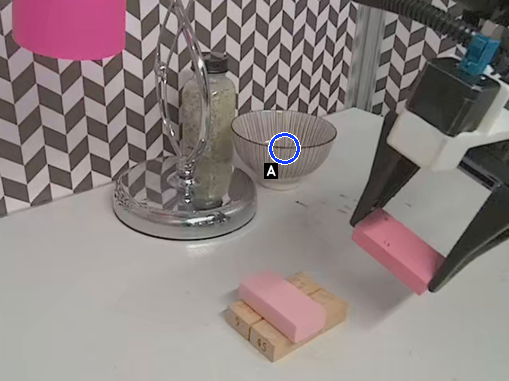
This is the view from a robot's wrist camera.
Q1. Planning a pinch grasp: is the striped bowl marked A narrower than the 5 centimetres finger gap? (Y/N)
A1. N

